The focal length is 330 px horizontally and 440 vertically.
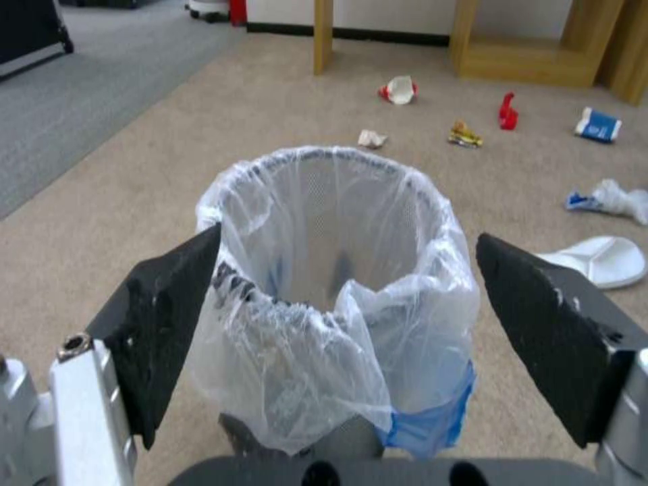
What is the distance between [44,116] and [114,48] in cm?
76.6

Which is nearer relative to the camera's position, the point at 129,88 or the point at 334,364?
the point at 334,364

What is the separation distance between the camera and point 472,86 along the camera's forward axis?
139.3 centimetres

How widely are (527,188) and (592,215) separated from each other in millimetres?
146

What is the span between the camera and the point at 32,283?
2.045 ft

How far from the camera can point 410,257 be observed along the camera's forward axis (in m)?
0.356

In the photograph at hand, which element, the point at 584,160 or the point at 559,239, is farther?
the point at 584,160

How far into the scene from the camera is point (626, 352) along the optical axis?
0.222 feet

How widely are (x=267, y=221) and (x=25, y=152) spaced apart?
40.70 inches

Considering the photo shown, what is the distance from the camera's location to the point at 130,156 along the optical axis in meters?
0.959

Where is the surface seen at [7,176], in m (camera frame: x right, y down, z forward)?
(-0.864, -0.140, 0.875)

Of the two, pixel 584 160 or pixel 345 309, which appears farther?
pixel 584 160

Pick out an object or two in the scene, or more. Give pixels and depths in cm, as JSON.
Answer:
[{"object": "bin", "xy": [324, 271], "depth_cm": 46.0}]

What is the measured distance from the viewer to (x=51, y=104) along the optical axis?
121.9 centimetres

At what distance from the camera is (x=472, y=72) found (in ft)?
4.852

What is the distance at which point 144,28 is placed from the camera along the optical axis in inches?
81.65

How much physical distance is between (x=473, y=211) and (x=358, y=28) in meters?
1.437

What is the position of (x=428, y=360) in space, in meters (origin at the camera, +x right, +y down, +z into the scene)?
(0.077, 0.065, 0.249)
